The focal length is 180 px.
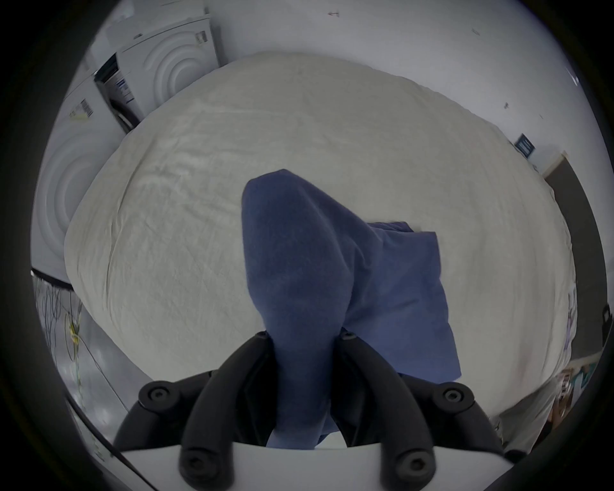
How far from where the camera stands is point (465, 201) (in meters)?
0.238

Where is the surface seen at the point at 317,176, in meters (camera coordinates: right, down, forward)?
(0.013, -0.094, 0.236)

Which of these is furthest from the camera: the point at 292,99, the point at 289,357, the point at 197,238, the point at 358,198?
the point at 292,99

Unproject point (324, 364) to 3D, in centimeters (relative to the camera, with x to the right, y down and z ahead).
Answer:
(0.9, 6.4, 8.4)

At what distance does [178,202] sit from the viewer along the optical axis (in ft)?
0.690

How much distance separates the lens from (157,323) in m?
0.155

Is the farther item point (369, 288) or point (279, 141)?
point (279, 141)

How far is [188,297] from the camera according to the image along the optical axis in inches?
6.65

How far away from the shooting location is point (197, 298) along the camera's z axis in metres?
0.169

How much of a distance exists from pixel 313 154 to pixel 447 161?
0.278 metres

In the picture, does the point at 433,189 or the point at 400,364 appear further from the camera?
the point at 433,189

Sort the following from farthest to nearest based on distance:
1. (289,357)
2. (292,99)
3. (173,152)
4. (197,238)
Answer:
(292,99) → (173,152) → (197,238) → (289,357)

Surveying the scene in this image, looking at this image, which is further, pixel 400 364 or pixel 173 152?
pixel 173 152

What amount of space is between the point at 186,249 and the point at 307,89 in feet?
1.445

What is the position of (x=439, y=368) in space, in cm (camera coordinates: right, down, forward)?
(16.2, 15.1, 15.0)

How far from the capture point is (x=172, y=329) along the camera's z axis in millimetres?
155

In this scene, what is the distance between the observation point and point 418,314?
0.573ft

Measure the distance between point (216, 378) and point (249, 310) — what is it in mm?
120

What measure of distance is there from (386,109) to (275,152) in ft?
0.981

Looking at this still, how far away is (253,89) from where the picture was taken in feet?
1.111

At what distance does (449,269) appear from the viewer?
199 millimetres

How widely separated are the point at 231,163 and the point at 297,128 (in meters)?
0.129

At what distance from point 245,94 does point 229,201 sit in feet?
1.131
